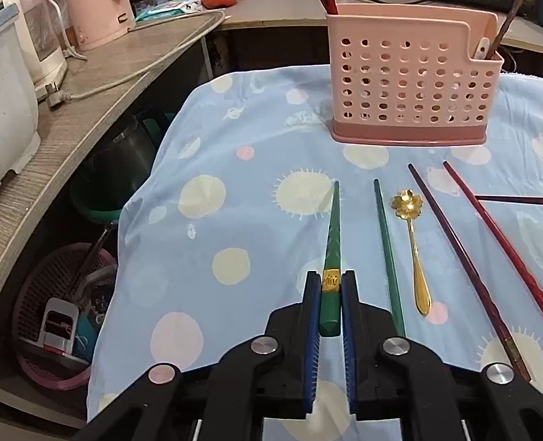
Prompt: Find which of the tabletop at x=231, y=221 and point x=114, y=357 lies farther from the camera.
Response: the tabletop at x=231, y=221

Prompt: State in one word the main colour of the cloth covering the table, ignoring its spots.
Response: Blue

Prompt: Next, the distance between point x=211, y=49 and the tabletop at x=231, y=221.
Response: approx. 601 millimetres

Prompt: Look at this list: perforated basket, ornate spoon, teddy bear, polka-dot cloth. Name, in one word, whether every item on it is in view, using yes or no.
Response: No

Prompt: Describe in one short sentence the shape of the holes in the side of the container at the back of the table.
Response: The holes are small and round.

